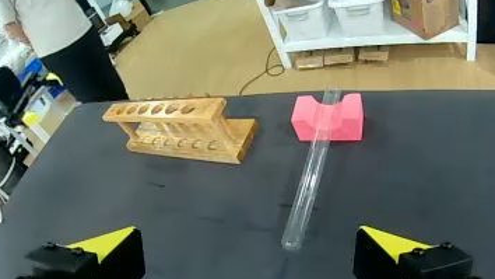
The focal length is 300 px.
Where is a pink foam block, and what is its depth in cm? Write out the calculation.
Location: (343, 117)
Endpoints: (291, 117), (362, 117)
Size in pixels = 362 - 291 = 71 px
Actual size ≈ 8.3 cm
Depth = focal length · actual size / size in pixels = 300 · 8.3 / 71 = 35.1 cm
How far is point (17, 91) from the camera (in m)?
0.469
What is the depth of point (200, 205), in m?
0.360
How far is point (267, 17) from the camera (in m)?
1.615
